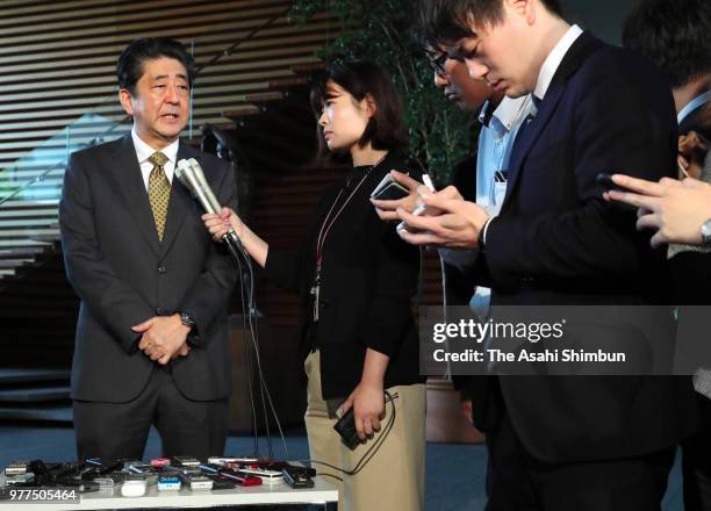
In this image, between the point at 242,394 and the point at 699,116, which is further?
the point at 242,394

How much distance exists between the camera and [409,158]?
7113 mm

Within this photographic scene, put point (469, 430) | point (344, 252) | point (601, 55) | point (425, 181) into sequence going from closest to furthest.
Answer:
point (601, 55), point (425, 181), point (344, 252), point (469, 430)

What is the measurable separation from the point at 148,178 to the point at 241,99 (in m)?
7.32

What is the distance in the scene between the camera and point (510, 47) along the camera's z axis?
4.59ft

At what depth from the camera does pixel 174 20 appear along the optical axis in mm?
10633

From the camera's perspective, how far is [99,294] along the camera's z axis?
242cm

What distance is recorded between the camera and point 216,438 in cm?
250

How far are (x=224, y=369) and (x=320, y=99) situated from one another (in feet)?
2.73

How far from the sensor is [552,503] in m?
1.33

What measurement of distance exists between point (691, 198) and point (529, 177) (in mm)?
247

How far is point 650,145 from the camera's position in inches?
49.6

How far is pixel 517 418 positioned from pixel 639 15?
1046mm

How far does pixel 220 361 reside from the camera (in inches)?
100

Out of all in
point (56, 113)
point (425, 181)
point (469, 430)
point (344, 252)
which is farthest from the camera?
point (56, 113)

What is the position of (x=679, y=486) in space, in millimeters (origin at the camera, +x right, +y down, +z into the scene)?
(1775, 1265, 4812)

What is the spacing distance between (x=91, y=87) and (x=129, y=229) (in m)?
8.75

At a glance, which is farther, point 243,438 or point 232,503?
point 243,438

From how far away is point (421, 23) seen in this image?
149 cm

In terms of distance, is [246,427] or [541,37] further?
[246,427]

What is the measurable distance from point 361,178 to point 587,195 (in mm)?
1224

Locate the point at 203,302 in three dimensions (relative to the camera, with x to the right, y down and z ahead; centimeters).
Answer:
(-43, 13, 251)

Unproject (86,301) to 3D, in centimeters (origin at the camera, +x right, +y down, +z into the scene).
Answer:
(-75, 13, 246)
